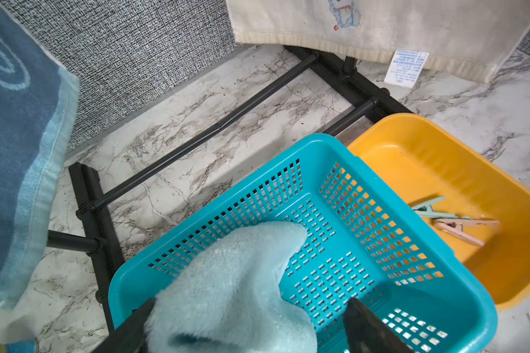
Operator: How far in front of the end effector tip, along its axis, is the pale beige clothespin? (Unit: inches)
Robot: 7.4in
Operator: how far sideways is the pale beige clothespin from the tool tip
(Unit: inches)
Robot: 11.8in to the right
